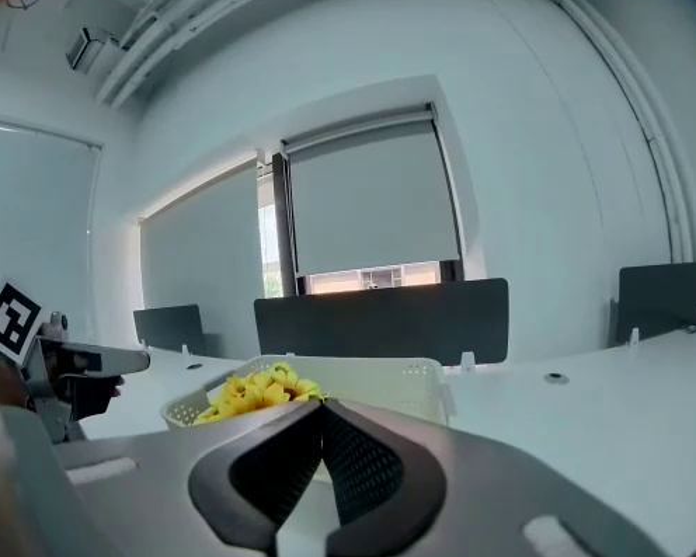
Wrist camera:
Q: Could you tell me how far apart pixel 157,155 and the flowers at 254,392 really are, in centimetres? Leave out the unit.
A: 170.3
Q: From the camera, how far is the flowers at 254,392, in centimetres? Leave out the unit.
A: 21.8
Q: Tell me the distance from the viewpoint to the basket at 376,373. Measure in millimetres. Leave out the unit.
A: 349
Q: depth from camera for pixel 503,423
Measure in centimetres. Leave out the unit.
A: 29.8
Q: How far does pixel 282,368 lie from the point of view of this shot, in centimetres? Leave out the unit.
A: 28.5
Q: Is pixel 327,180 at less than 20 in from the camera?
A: No.
